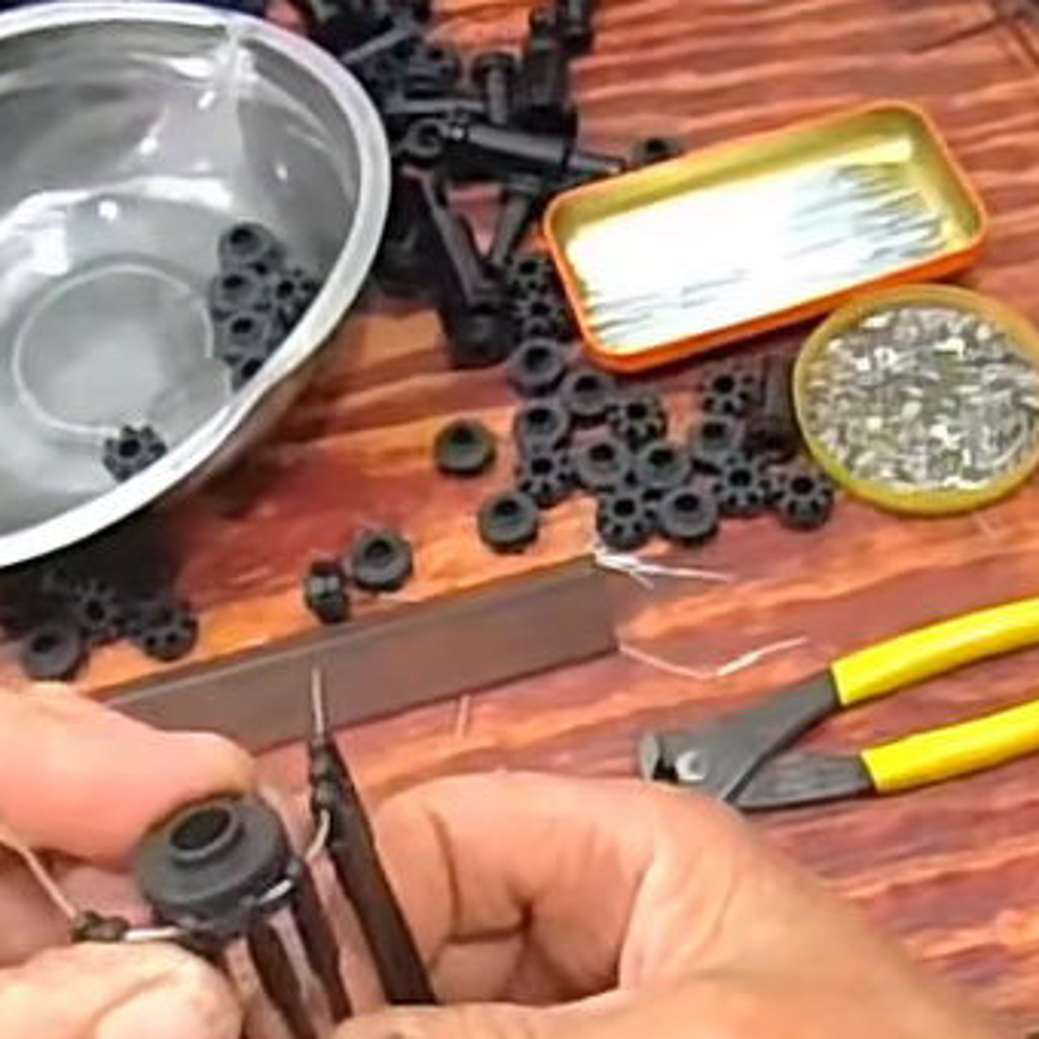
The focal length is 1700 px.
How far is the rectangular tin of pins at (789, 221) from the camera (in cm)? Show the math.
Opposite edges: (561, 292), (961, 168)
Real span ≈ 14.5 cm
Span in the image = √((961 - 561)² + (292 - 168)²) = 419 px
Distance = focal length × real span / span in the image = 1700 × 14.5 / 419 = 58.8 cm
